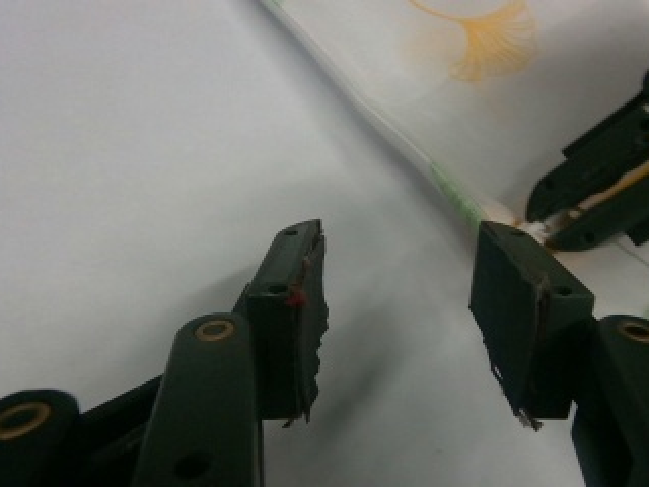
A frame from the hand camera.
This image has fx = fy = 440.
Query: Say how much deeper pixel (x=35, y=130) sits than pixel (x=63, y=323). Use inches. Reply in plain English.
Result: 1 in more distance.
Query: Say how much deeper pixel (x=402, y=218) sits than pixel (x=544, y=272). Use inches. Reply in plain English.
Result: 3 in more distance.
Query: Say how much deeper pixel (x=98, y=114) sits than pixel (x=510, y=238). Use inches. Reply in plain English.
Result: 3 in more distance.
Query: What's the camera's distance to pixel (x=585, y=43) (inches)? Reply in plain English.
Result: 8 in or so.
